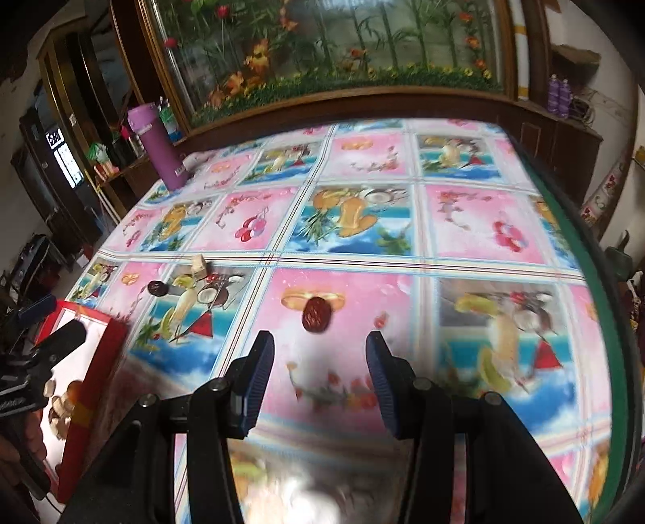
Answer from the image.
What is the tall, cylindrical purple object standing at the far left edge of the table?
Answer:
It is a purple bottle.
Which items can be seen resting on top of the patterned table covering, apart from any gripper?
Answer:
Purple bottle, brown date-like objects, small beige object
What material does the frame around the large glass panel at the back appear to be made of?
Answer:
Dark brown wood
what depth is pixel x=509, y=247 at
Answer:
7.4 inches
Estimate the distance between the camera and the table located at x=464, y=226.
Answer:
8.6 inches
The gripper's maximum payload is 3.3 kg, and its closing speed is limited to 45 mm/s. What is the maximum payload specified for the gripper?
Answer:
3.3 kg
